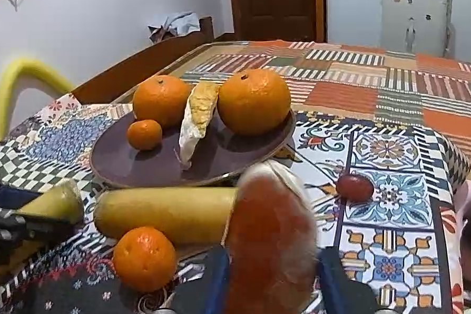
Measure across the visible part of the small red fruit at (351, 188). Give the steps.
True span ≈ 2.8 cm
Endpoints: (335, 188), (373, 188)
Span in the image = 373 − 335 = 38 px
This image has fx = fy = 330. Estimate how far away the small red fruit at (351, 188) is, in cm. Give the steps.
Distance from the camera = focal length × true span ÷ span in the image = 330 × 2.8 ÷ 38 = 24.3 cm
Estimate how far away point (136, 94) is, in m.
0.314
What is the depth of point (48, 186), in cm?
27.5
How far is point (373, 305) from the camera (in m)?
0.082
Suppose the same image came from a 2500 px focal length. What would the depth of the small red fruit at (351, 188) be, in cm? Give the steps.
Distance from the camera = focal length × true span ÷ span in the image = 2500 × 2.8 ÷ 38 = 184.2 cm
